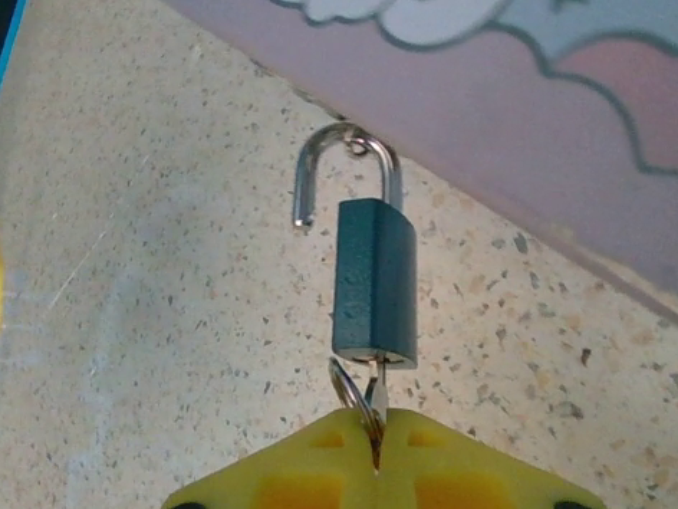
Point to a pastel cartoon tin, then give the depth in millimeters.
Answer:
(598, 98), 48 millimeters

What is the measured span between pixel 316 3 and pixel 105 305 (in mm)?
236

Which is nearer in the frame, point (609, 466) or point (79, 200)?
point (609, 466)

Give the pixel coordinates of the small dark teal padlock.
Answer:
(375, 283)

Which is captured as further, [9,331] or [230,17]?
[9,331]

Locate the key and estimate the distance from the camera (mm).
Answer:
(378, 388), 89 mm

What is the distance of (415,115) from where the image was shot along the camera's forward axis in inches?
2.48

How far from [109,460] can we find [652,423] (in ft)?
0.727

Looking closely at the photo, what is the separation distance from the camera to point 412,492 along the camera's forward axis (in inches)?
2.66

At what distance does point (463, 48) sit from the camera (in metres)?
0.059

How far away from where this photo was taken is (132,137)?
292 millimetres

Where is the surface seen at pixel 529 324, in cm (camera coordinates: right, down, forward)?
(4.4, 1.6, 12.7)

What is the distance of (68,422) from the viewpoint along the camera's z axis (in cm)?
28.5

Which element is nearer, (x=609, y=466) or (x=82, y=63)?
(x=609, y=466)

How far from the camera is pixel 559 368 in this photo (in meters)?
0.120

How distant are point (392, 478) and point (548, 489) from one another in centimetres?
1.8

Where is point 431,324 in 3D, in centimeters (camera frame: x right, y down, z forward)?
(2.4, 1.8, 14.5)

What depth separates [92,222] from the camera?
30.9 cm

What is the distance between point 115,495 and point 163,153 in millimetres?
150

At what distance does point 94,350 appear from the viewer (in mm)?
279
